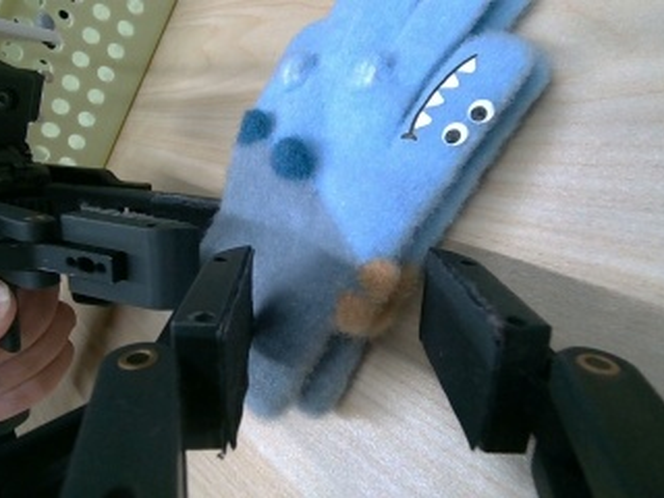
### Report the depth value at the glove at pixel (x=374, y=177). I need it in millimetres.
Close to 117 millimetres.

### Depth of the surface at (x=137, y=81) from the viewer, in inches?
The surface at (x=137, y=81) sits about 10.8 inches away.

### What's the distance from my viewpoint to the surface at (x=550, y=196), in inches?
Around 4.1 inches.

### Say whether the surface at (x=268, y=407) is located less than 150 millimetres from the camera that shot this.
Yes.

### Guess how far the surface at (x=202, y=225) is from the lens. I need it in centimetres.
Estimated at 15.5 centimetres.

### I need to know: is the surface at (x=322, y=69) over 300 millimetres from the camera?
No.

